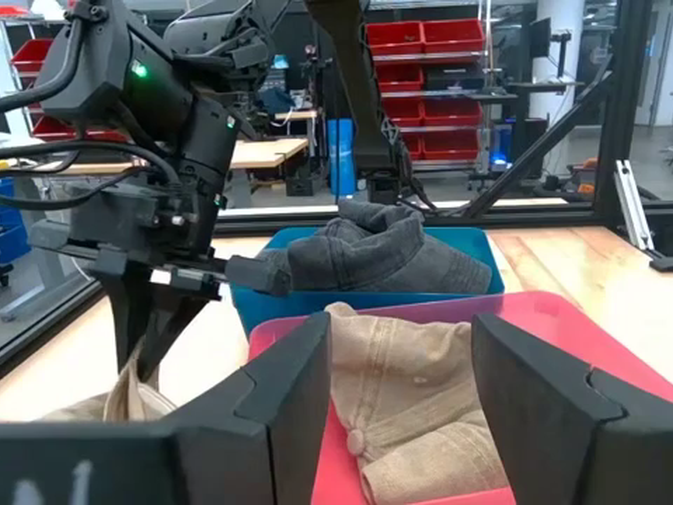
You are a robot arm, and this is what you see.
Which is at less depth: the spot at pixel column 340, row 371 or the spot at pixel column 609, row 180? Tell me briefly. It looks like the spot at pixel column 340, row 371 is nearer.
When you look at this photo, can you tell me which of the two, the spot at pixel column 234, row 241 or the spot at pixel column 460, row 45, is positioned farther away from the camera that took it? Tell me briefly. The spot at pixel column 460, row 45 sits farther back.
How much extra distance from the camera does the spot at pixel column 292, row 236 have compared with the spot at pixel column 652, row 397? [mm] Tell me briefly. That's about 538 mm.
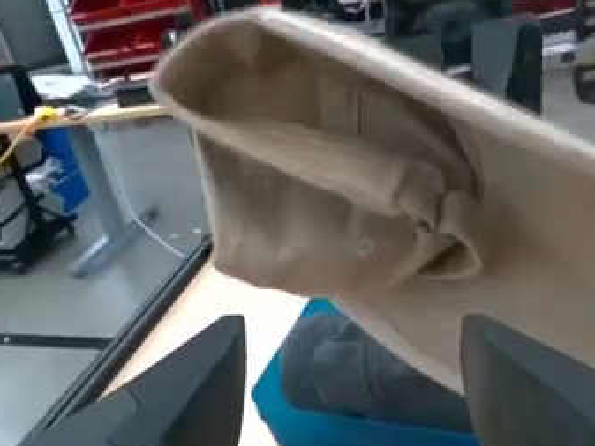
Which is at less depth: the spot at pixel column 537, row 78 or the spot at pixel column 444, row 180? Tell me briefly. It looks like the spot at pixel column 444, row 180 is nearer.
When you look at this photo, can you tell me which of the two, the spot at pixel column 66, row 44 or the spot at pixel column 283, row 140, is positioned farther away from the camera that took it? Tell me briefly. The spot at pixel column 66, row 44 sits farther back.
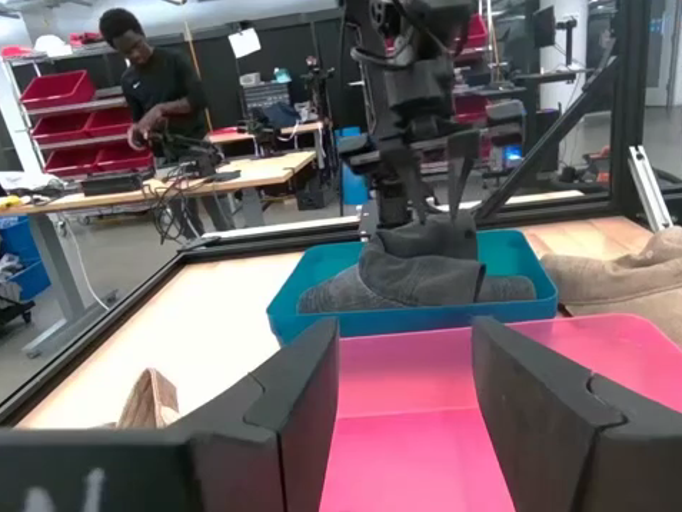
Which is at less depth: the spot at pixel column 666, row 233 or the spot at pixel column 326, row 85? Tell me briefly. It looks like the spot at pixel column 666, row 233 is nearer.
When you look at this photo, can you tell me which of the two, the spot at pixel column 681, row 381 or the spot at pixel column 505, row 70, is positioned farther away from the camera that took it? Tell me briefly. The spot at pixel column 505, row 70 sits farther back.
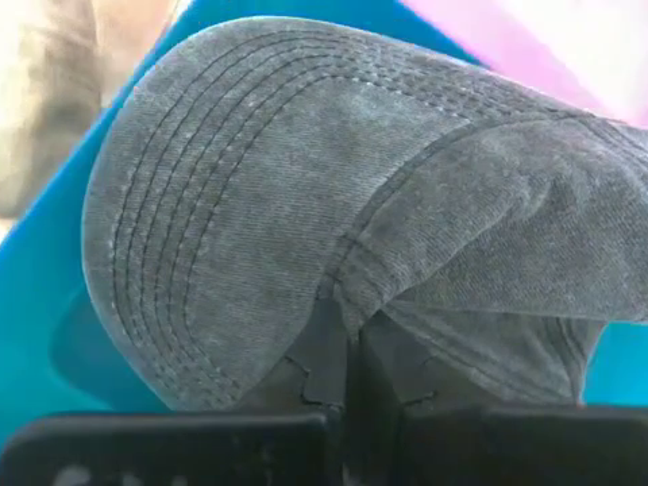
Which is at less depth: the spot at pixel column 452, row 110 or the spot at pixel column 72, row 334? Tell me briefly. It looks like the spot at pixel column 452, row 110 is nearer.
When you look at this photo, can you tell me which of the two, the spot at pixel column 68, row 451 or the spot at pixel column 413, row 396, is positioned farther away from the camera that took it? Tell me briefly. The spot at pixel column 413, row 396 sits farther back.
